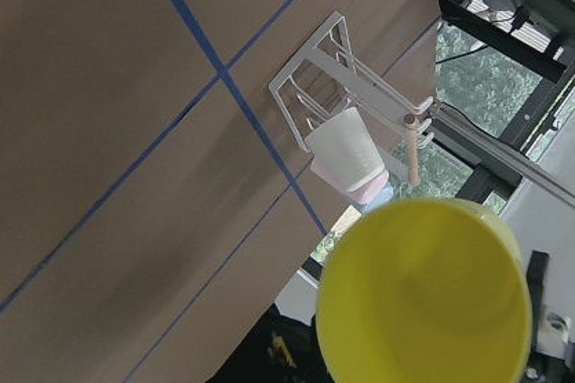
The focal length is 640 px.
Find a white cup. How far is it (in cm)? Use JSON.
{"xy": [339, 143], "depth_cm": 74.7}
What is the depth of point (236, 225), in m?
0.945
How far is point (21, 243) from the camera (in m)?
0.564
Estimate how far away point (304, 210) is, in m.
1.171
